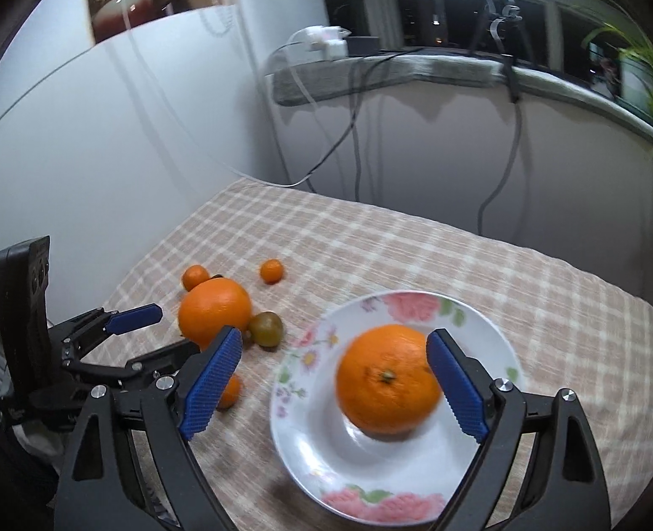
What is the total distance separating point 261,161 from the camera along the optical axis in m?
0.556

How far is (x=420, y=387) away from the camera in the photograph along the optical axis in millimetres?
131

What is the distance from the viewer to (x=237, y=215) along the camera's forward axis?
40.6 centimetres

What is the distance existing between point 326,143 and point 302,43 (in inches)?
8.74

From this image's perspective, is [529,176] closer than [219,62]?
Yes

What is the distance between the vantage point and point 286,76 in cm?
40.8

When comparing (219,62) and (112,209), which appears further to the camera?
(219,62)

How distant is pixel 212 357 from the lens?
0.085 m

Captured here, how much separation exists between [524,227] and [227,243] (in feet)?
1.614

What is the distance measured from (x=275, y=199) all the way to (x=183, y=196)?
0.191 metres

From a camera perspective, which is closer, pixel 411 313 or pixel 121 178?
pixel 411 313

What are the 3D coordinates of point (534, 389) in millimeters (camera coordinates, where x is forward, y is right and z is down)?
(145, 172, 105)

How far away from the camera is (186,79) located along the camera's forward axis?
331 millimetres

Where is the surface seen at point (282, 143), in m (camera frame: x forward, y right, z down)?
(0.563, -0.105, -0.288)

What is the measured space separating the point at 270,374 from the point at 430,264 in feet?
0.636

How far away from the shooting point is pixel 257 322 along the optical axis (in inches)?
8.79

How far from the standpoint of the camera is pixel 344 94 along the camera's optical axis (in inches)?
15.10
